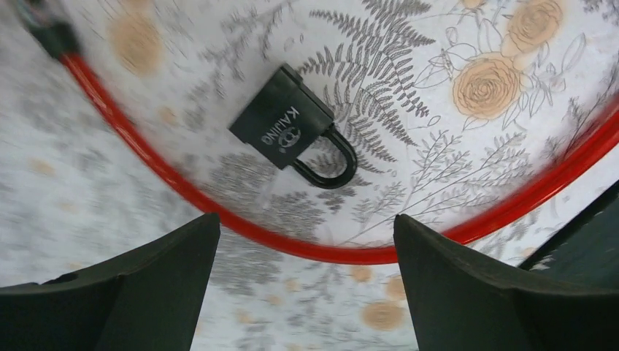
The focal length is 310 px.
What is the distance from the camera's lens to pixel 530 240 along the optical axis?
9.38 inches

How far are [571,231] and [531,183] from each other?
0.054m

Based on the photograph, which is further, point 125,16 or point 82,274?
point 125,16

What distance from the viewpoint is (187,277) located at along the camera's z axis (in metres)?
0.112

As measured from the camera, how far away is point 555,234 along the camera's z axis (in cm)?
23.3

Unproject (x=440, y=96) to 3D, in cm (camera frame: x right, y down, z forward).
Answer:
(8.5, -5.4, 20.4)

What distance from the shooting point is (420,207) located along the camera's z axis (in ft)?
0.788

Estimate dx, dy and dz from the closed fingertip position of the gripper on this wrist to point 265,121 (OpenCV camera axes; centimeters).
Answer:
(-2.7, -5.5, 5.1)

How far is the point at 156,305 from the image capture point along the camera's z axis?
0.090 metres

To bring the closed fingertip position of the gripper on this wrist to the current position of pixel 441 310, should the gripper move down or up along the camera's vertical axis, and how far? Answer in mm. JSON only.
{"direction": "down", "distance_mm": 21}

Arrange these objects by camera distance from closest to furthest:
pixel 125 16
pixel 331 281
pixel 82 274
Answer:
pixel 82 274, pixel 125 16, pixel 331 281

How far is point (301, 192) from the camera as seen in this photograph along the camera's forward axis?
25.0cm

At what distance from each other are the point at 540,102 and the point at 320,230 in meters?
0.178

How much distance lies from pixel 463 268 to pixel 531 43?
16.9 centimetres

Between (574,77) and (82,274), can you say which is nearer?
(82,274)

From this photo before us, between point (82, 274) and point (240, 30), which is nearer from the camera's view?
point (82, 274)

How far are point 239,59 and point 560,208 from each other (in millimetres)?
251

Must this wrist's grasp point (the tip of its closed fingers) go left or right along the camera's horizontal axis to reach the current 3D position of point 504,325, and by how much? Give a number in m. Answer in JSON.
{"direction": "right", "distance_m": 0.043}

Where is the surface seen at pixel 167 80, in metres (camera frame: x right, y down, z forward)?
(-0.104, -0.072, 0.226)

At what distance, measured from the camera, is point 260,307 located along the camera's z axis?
31.3cm

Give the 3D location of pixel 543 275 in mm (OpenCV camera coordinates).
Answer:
(186, 77, 248)

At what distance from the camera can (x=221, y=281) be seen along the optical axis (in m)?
0.306

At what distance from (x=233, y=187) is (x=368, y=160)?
110mm

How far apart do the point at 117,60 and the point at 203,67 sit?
0.216 ft

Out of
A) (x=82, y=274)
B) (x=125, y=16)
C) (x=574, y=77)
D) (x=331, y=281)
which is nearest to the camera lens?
(x=82, y=274)

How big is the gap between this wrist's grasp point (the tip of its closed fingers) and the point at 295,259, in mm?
141

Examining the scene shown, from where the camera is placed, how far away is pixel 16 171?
285 mm
